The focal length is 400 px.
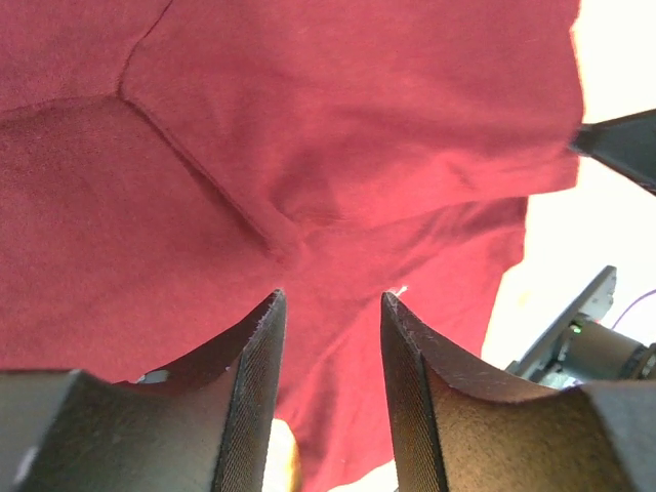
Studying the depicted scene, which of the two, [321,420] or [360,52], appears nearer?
[360,52]

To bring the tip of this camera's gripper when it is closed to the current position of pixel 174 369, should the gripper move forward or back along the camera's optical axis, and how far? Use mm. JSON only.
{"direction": "back", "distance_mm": 71}

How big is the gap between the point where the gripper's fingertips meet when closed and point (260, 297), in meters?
0.05

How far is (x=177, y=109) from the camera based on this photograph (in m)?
0.14

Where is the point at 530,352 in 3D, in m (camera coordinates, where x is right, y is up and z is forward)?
(0.193, -0.102, 0.392)

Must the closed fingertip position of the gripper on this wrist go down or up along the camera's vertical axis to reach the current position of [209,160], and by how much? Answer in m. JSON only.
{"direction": "up", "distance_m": 0.054}

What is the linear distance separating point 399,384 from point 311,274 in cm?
10.0

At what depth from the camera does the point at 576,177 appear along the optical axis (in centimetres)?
21.5

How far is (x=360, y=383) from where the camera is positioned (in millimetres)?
250

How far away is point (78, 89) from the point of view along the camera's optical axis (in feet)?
0.39

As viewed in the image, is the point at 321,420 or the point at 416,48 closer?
the point at 416,48

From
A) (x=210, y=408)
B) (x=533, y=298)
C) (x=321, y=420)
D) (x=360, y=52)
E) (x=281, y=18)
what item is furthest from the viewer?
(x=533, y=298)

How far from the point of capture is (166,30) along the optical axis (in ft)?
0.42

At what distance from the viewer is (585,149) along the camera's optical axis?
0.649 feet

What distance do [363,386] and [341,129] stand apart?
0.529 feet

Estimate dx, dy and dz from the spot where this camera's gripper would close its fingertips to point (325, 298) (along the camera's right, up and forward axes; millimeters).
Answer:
(-4, -5, 59)

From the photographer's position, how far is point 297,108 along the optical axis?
0.539 ft

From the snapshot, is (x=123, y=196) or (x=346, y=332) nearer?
(x=123, y=196)

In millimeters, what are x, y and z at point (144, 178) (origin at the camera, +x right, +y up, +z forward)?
(-67, 25, 140)

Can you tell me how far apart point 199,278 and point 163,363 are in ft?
0.13

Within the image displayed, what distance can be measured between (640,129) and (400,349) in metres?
0.17

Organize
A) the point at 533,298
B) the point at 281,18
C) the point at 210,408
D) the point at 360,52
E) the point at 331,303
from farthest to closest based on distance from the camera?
the point at 533,298, the point at 331,303, the point at 360,52, the point at 281,18, the point at 210,408

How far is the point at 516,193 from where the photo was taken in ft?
0.71

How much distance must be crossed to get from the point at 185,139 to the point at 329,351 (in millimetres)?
132

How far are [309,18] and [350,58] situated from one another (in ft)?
0.08

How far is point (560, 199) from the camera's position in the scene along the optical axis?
0.33 m

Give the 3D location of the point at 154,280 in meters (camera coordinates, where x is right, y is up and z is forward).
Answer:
(-0.070, -0.012, 0.153)
